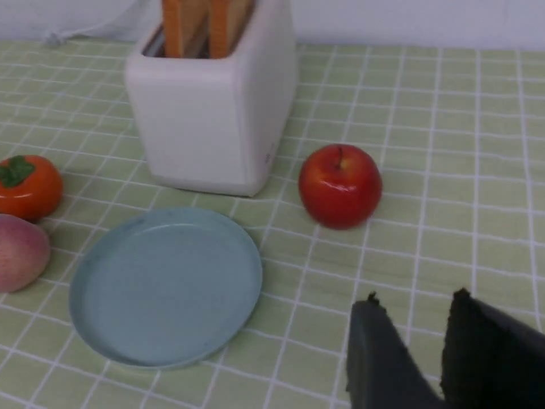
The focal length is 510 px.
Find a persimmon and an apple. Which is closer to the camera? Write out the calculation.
Persimmon: pixel (21, 183), depth ~ 57.1 cm
Apple: pixel (339, 178), depth ~ 47.6 cm
Depths: 47.6 < 57.1
Closer to the camera: apple
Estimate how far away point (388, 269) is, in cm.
47.7
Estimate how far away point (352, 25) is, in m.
0.748
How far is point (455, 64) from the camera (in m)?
0.679
